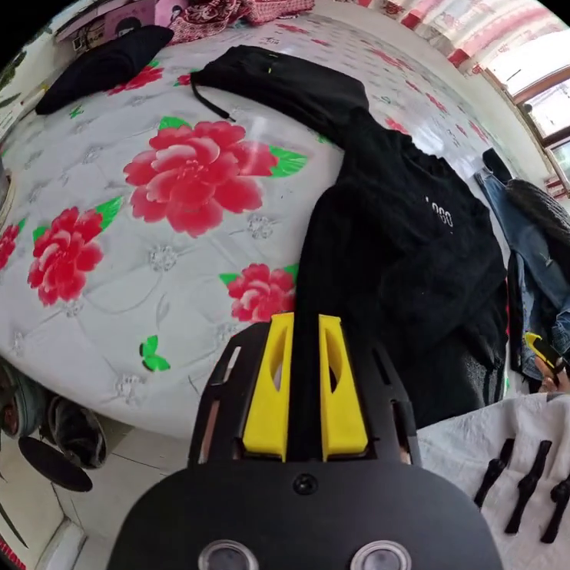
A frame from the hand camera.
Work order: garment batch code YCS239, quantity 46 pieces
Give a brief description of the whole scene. A gripper reaches over a broad white surface decorated with large red flowers and green leaves. Dark clothing is laid out on it, including a black top with a small white print, and blue denim lies at the right. A window with a patterned curtain is at the upper right, and pale floor tiles show at the lower left.
In terms of distance to the camera, which is greater: the black long sleeve seen at (399, 264) or the flowered bed cover seen at (130, 248)? The black long sleeve.
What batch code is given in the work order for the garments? The garment batch code is YCS239.
What's the range from the camera to the spot at pixel (289, 255)? Around 25.0 centimeters.
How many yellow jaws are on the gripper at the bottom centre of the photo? Two yellow jaws
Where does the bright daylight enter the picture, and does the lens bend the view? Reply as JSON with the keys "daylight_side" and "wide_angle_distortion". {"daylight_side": "upper right", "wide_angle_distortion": true}
